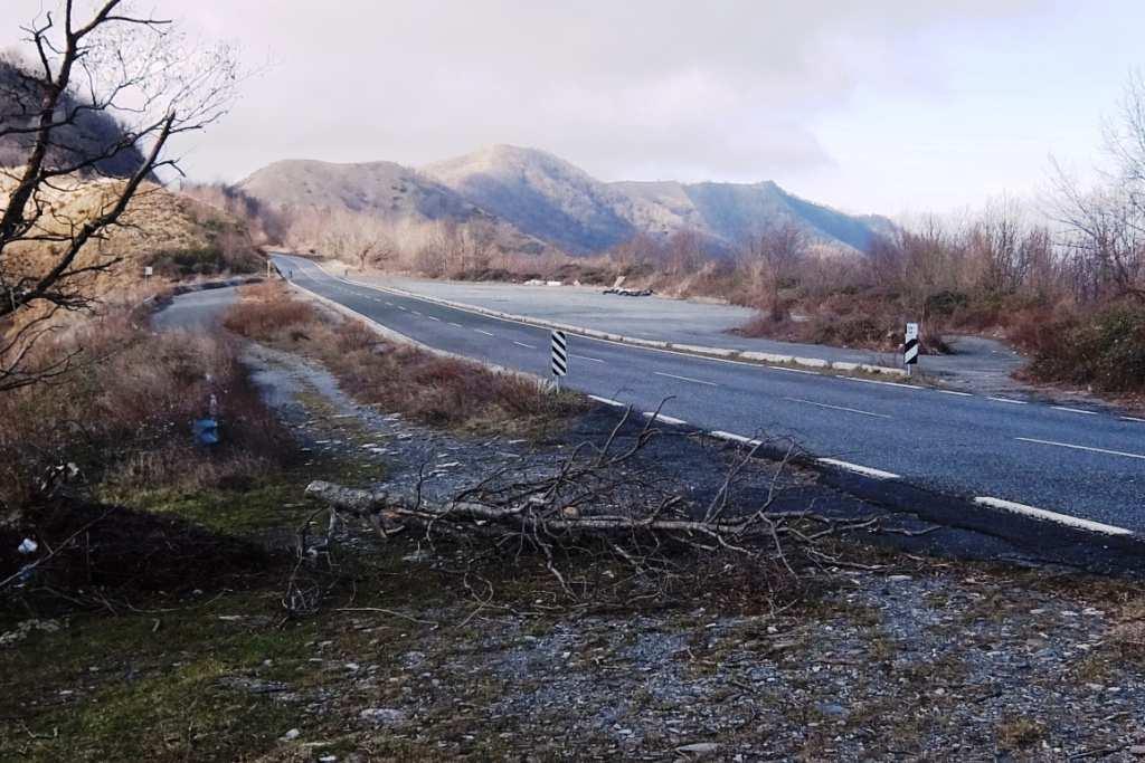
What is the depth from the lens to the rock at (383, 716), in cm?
414.5
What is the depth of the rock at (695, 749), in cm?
366.8
